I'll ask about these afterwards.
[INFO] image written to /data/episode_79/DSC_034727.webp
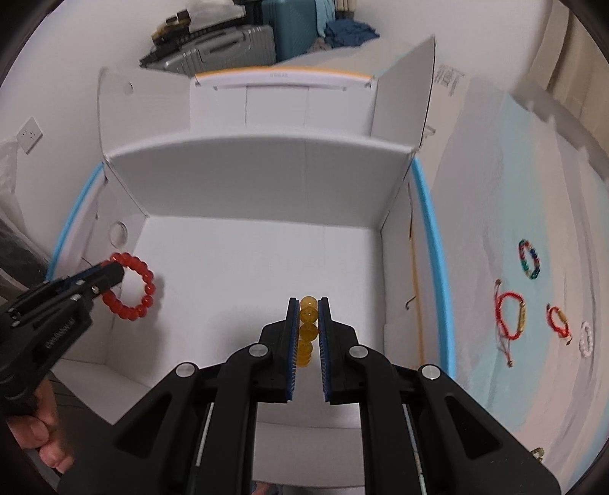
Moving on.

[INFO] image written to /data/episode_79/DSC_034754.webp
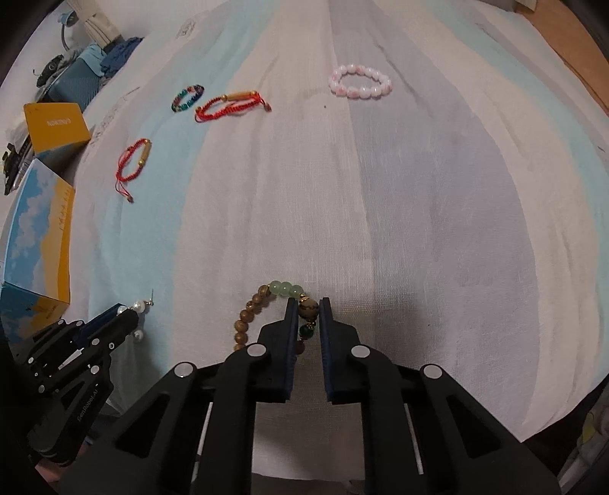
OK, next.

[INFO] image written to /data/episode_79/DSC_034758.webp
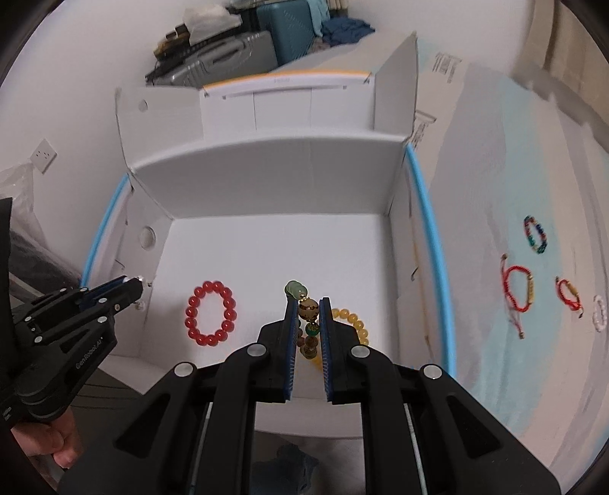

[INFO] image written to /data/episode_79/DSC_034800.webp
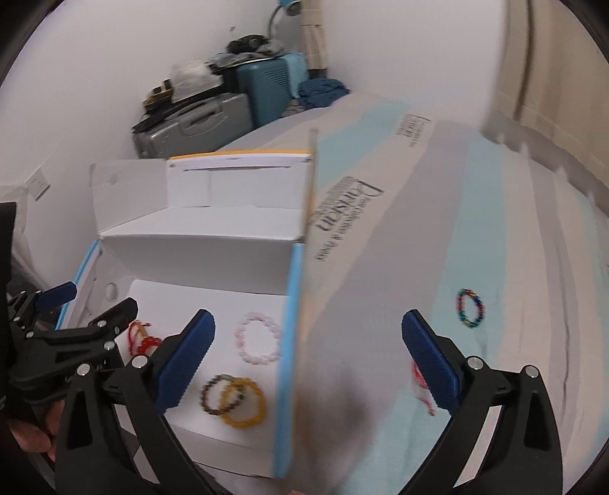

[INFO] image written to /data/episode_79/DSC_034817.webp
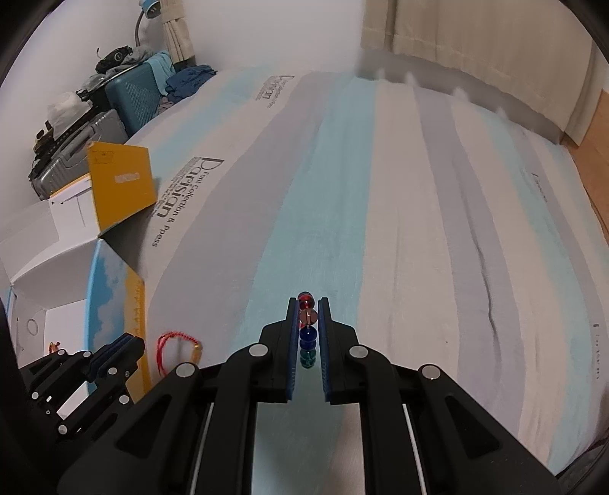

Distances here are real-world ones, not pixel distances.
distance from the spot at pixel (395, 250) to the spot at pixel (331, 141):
326 mm.
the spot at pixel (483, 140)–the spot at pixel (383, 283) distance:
698 mm.
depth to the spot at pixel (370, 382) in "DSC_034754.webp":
62 mm.
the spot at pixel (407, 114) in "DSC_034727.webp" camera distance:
193 mm.
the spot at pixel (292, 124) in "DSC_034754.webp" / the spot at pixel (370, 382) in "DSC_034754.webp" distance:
205 mm.
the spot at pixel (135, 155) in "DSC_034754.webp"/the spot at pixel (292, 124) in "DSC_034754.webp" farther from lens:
The spot at pixel (135, 155) in "DSC_034754.webp".
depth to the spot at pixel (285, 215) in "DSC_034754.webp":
166 mm.
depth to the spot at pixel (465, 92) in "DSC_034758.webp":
484 mm.
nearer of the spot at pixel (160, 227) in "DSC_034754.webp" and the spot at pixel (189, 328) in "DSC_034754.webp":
The spot at pixel (189, 328) in "DSC_034754.webp".
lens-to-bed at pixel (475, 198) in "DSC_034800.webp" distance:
505 mm.
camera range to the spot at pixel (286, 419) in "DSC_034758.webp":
120 mm.
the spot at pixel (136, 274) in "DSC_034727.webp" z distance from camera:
242 mm.
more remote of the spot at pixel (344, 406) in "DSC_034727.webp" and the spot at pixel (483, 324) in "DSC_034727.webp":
The spot at pixel (483, 324) in "DSC_034727.webp".
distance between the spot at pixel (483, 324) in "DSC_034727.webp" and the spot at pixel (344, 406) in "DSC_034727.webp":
186 mm.
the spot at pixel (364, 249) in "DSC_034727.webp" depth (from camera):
262 mm.
